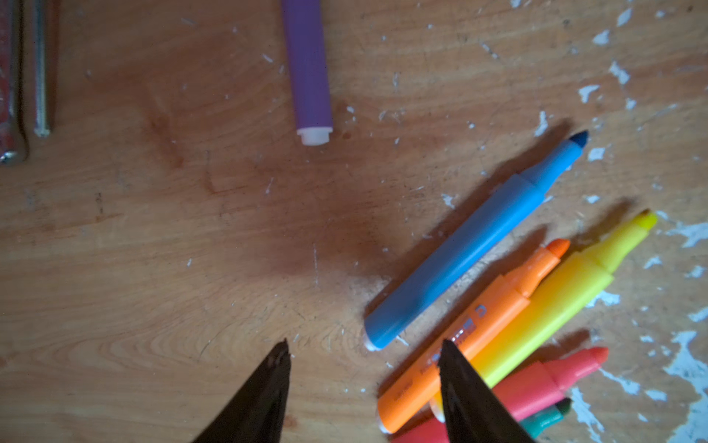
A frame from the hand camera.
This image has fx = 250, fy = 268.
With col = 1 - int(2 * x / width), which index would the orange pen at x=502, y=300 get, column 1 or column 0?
column 0
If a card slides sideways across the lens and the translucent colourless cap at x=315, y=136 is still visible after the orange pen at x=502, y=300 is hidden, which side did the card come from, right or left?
right
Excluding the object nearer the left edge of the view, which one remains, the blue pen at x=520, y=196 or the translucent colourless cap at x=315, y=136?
the blue pen
